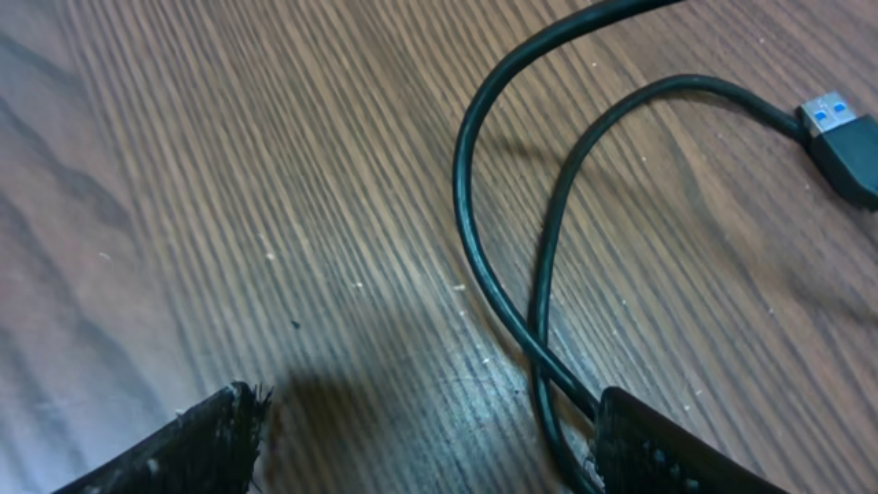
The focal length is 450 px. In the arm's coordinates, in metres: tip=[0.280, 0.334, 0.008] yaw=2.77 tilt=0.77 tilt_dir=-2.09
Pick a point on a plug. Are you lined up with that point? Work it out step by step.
Plug: pixel (843, 148)
Going straight down, the gripper lands at: (425, 406)
Gap right in the picture ≈ 0.131 m
Gap up in the picture ≈ 0.078 m
Picture right, in the arm's axes = (cos(yaw), sin(yaw)) = (cos(2.77), sin(2.77)) = (-0.932, 0.363)
Picture up, in the arm's axes = (-sin(yaw), cos(yaw)) = (-0.363, -0.932)
Move = gap right × picture right + gap up × picture up = 0.131 × (-0.932, 0.363) + 0.078 × (-0.363, -0.932) = (-0.150, -0.025) m
New position = tip + move = (0.280, 0.334) + (-0.150, -0.025) = (0.130, 0.309) m
Distance to move = √((-0.150)² + (-0.025)²) = 0.152 m
Lined up (within 0.02 m)? 0.152 ≥ 0.02, so no
